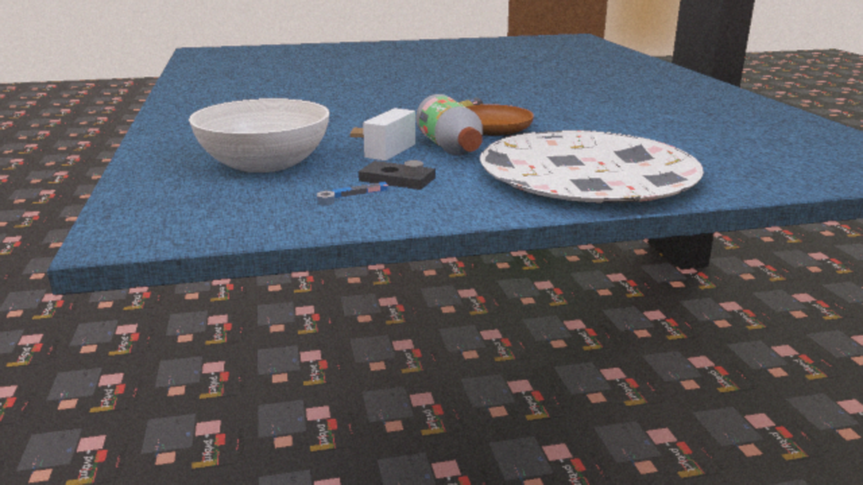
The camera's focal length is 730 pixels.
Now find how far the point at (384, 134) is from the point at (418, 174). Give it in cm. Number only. 11
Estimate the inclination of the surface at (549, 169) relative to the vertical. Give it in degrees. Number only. 90
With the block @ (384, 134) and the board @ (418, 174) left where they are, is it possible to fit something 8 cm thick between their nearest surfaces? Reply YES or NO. NO
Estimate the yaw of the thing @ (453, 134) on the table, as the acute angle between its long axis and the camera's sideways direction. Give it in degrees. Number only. 70
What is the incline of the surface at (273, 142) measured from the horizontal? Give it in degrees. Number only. 75
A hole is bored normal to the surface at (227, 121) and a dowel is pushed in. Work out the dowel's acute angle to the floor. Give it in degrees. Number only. 24
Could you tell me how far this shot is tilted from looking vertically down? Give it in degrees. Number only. 66
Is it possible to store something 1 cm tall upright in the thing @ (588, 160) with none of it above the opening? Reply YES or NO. YES
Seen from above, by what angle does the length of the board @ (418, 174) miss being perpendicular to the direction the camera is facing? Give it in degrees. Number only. 22
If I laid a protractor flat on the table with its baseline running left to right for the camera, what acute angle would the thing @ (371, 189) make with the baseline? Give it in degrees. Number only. 24
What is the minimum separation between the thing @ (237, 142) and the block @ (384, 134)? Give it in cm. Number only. 5
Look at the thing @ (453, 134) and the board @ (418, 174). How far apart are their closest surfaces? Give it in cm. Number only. 7
